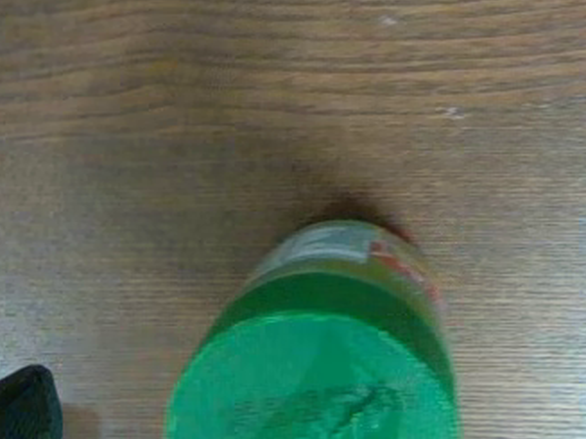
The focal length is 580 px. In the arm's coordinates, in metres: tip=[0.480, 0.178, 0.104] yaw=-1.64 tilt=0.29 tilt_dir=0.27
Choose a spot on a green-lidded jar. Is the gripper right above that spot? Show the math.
Green-lidded jar: at (316, 430)
Spot straight below the gripper: (356, 336)
Gap right in the image ≈ -0.009 m
Gap up in the image ≈ -0.021 m
Image right, in the arm's axes = (cos(yaw), sin(yaw)) = (cos(-1.64), sin(-1.64)) = (-0.069, -0.998)
Image up, in the arm's axes = (-sin(yaw), cos(yaw)) = (0.998, -0.069)
Move = gap right · image right + gap up · image up = -0.009 · (-0.069, -0.998) + (-0.021) · (0.998, -0.069) = (-0.020, 0.010) m
New position = tip + move = (0.480, 0.178) + (-0.020, 0.010) = (0.460, 0.188) m
Distance to move = √((-0.020)² + 0.010²) = 0.022 m
Lined up (within 0.02 m)? 0.022 ≥ 0.02, so no
